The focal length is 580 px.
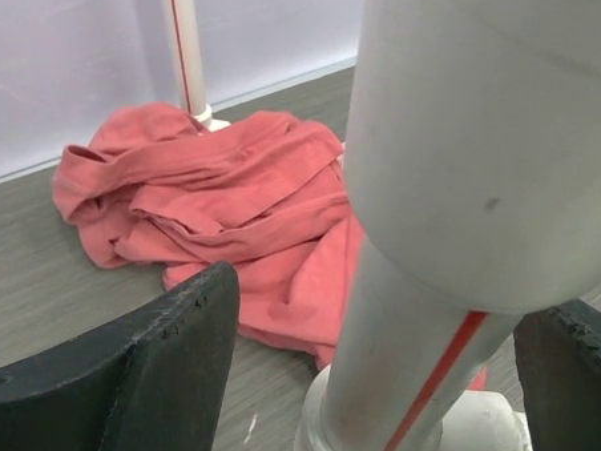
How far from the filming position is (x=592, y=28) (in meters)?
0.049

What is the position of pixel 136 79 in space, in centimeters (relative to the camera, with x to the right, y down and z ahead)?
(-16.3, -14.8, 60.3)

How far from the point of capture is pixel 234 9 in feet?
1.981

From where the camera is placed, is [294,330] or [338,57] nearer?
[294,330]

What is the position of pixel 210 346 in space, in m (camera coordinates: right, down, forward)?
(-0.019, 0.026, 0.129)

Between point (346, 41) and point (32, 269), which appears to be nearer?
point (32, 269)

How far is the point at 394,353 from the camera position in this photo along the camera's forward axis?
10.4 centimetres

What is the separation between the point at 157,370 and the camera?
0.100m

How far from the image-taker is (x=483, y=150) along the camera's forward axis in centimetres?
6.3

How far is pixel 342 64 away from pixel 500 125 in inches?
27.19

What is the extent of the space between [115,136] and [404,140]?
1.560ft

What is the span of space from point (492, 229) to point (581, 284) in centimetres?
1.8

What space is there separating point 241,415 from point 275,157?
226 mm

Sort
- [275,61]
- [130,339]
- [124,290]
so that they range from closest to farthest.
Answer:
[130,339]
[124,290]
[275,61]

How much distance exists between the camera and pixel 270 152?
21.04 inches

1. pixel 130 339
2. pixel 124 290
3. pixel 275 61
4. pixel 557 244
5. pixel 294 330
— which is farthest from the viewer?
pixel 275 61

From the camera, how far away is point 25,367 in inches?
3.49

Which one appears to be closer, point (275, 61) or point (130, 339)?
point (130, 339)

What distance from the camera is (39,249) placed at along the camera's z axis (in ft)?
1.777

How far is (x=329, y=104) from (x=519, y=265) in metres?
0.621

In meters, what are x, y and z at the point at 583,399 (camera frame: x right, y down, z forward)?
(0.046, 0.029, 0.089)

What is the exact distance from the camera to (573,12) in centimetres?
4.9

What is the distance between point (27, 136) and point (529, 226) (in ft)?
1.970
